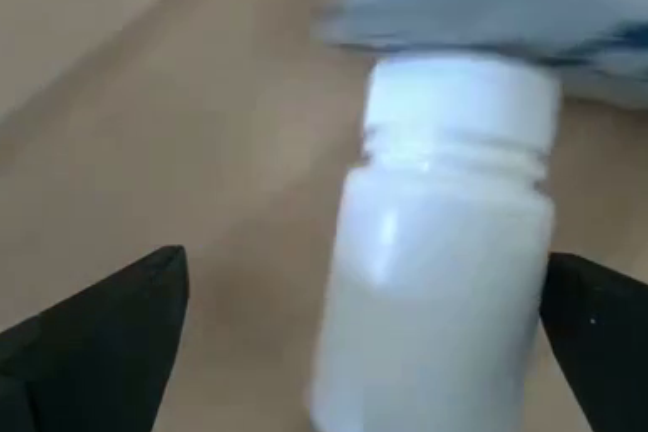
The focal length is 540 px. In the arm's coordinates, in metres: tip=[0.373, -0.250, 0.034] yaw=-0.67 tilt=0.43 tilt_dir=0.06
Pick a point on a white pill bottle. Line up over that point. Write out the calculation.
White pill bottle: at (434, 272)
Going straight down, the gripper lands at: (364, 270)
Gap right in the image: about 0.003 m
Gap up in the image: about 0.004 m
Image right, in the arm's axes = (cos(yaw), sin(yaw)) = (cos(-0.67), sin(-0.67)) = (0.784, -0.621)
Image up, in the arm's axes = (-sin(yaw), cos(yaw)) = (0.621, 0.784)
Move = gap right * image right + gap up * image up = 0.003 * (0.784, -0.621) + 0.004 * (0.621, 0.784) = (0.005, 0.001) m
Target = tip + move = (0.373, -0.250) + (0.005, 0.001) = (0.378, -0.249) m
Length of the move = sqrt(0.005^2 + 0.001^2) = 0.005 m
Lined up already (within 0.02 m)? 0.005 < 0.02, so yes
